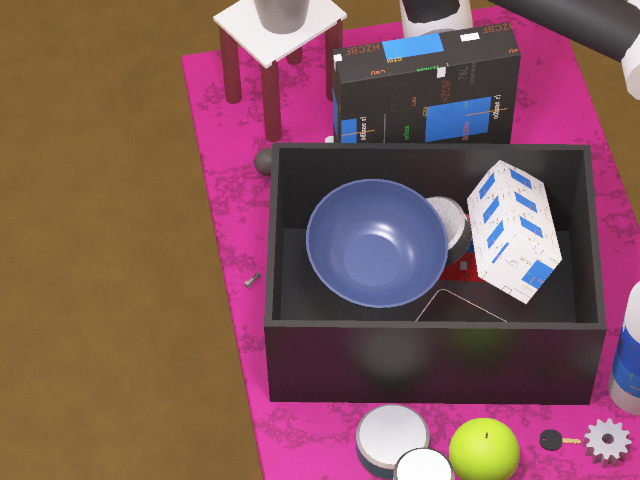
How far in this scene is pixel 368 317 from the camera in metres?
2.091

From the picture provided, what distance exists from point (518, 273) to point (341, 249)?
0.720ft

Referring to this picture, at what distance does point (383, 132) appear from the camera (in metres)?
2.037

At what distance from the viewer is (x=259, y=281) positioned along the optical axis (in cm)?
212.8

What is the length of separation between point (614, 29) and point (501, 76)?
5.92 inches

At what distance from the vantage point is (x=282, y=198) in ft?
6.944

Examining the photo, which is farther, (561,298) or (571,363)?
(561,298)

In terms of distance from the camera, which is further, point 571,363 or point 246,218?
point 246,218

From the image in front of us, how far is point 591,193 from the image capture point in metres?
1.987

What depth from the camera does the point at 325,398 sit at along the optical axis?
6.626 feet

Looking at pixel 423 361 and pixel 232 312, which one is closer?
pixel 423 361

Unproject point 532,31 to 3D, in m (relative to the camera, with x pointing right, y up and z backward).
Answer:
(0.295, 0.289, -2.358)

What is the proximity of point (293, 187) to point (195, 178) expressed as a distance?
4.192ft

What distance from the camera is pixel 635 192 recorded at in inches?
130.69

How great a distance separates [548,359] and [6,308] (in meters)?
1.513

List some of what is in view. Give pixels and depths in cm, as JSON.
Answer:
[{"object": "key", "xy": [554, 440], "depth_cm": 199.0}, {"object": "can", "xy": [389, 437], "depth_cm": 196.0}]

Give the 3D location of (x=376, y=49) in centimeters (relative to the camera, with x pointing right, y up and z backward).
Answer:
(6.6, 22.1, -197.5)

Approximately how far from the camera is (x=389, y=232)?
2.008 meters
